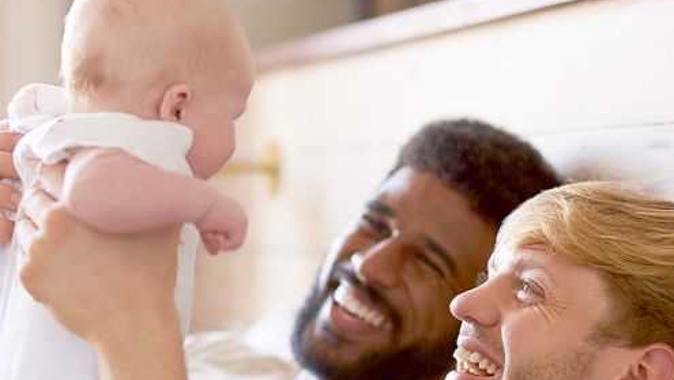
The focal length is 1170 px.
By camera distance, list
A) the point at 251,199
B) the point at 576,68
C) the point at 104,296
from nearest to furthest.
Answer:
the point at 104,296, the point at 576,68, the point at 251,199

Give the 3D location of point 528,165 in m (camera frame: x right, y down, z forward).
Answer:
(0.26, -0.03, 1.65)

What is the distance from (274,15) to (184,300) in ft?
7.77

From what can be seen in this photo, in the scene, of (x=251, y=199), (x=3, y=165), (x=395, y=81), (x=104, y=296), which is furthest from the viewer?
(x=251, y=199)

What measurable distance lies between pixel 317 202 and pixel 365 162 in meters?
0.20

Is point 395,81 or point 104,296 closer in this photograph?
point 104,296

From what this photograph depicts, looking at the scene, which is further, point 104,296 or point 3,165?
point 3,165

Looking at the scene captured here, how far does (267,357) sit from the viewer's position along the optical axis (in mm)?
2010

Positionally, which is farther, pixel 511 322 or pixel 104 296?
pixel 511 322

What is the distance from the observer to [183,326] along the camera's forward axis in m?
1.04

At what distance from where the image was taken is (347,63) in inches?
91.7

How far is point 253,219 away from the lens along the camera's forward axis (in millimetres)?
2693

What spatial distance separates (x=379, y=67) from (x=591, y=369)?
1126mm

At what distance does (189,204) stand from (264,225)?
67.5 inches

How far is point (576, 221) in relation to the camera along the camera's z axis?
4.06ft

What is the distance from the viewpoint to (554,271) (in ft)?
3.98

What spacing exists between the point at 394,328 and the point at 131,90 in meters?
0.84

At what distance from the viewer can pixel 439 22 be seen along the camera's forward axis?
77.2 inches

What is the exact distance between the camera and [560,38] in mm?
1692

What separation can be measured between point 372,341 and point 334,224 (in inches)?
24.0

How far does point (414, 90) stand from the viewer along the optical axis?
2085 millimetres

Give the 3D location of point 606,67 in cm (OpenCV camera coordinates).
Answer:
(36, -16, 160)

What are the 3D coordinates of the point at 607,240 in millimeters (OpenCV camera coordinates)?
(274, 52, 1212)
